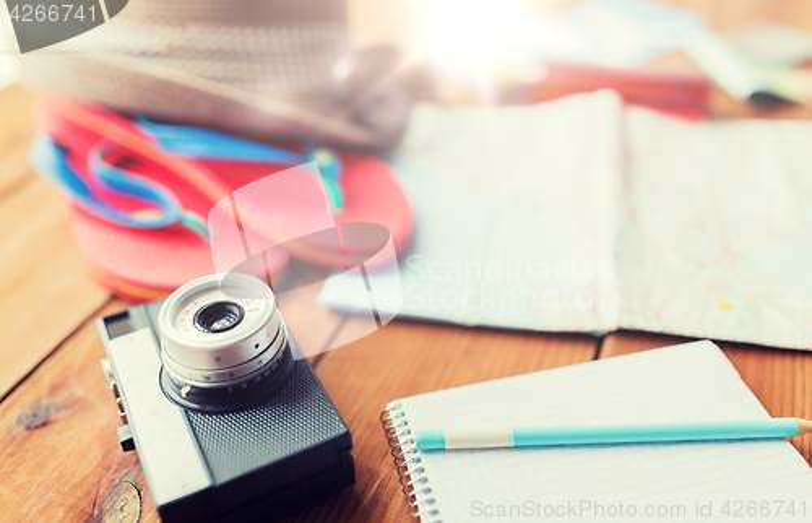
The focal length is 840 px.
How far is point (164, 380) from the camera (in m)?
0.339
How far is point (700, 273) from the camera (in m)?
0.435
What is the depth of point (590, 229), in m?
0.471
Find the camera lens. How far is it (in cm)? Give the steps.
Pixel: (223, 343)
Endpoints: (210, 411), (236, 275)
Apparent span = sqrt((236 - 210)^2 + (411 - 275)^2) = 138 px
Physical span: about 5.5 cm
Distance from the camera = focal length * physical span / apparent span = 840 * 5.5 / 138 = 33.5 cm
